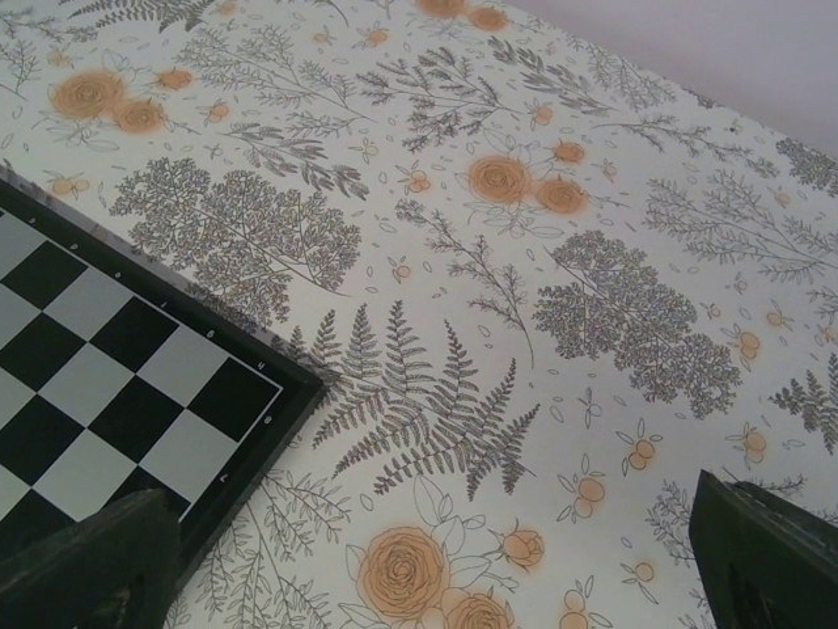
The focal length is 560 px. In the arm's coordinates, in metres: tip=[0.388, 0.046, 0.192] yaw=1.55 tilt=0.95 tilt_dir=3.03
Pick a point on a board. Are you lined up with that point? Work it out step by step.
Board: at (75, 392)
Spot straight below the gripper: (405, 588)
Gap right in the image ≈ -0.161 m
Gap up in the image ≈ 0.081 m
Image right, in the arm's axes = (cos(yaw), sin(yaw)) = (cos(1.55), sin(1.55)) = (0.021, 1.000)
Image up, in the arm's axes = (-sin(yaw), cos(yaw)) = (-1.000, 0.021)
Move = gap right * image right + gap up * image up = -0.161 * (0.021, 1.000) + 0.081 * (-1.000, 0.021) = (-0.084, -0.159) m
Target = tip + move = (0.388, 0.046) + (-0.084, -0.159) = (0.304, -0.113) m
Length of the move = sqrt((-0.084)^2 + (-0.159)^2) = 0.180 m
Lined up (within 0.02 m)? 0.180 >= 0.02, so no
